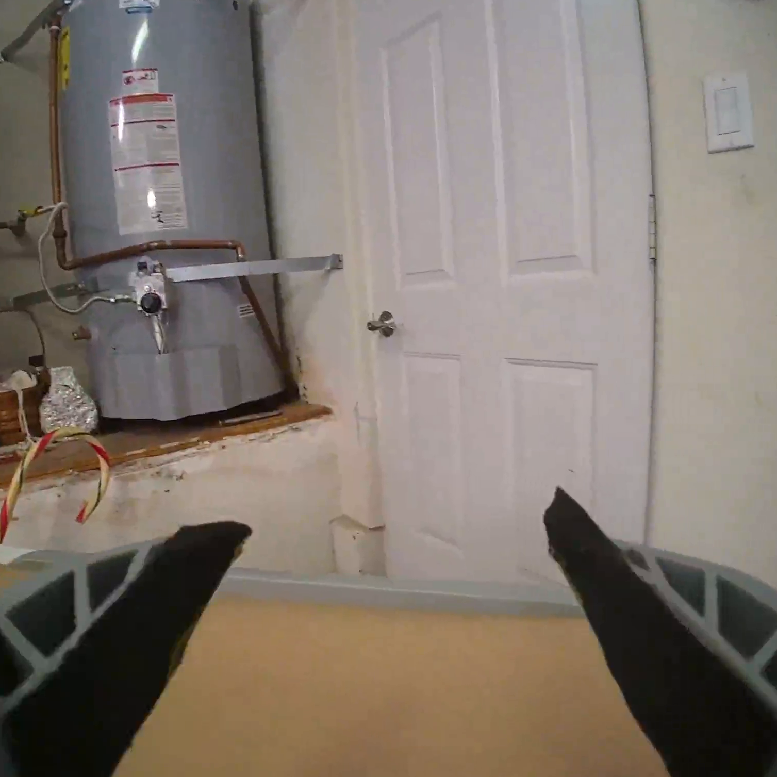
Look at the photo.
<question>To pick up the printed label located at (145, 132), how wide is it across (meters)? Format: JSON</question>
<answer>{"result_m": 0.19}</answer>
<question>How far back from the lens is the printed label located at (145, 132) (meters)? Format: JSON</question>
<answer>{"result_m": 1.28}</answer>
